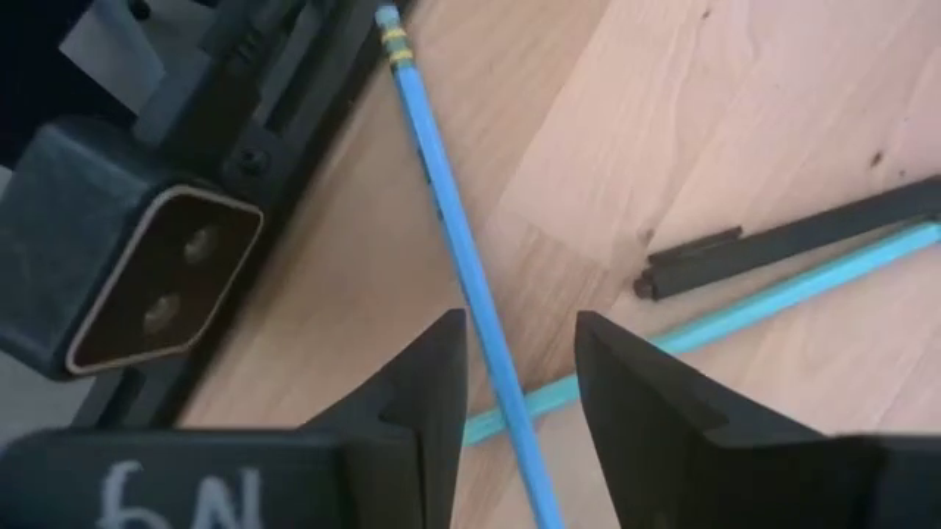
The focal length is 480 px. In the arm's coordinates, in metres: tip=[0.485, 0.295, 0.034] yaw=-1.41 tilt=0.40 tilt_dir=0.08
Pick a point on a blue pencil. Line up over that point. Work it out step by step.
Blue pencil: at (497, 359)
Where the gripper would land: (504, 330)
Offset right in the image ~ -0.001 m
Offset up in the image ~ -0.009 m
Image right, in the arm's axes = (cos(yaw), sin(yaw)) = (cos(-1.41), sin(-1.41)) = (0.160, -0.987)
Image up, in the arm's axes = (-sin(yaw), cos(yaw)) = (0.987, 0.160)
Move = offset right * image right + offset up * image up = -0.001 * (0.160, -0.987) + (-0.009) * (0.987, 0.160) = (-0.009, 0.000) m
Target = tip + move = (0.485, 0.295) + (-0.009, 0.000) = (0.476, 0.295) m
Distance to move = sqrt((-0.009)**2 + 0.000**2) = 0.009 m
Lined up to begin with (within 0.02 m)? 0.009 < 0.02, so yes
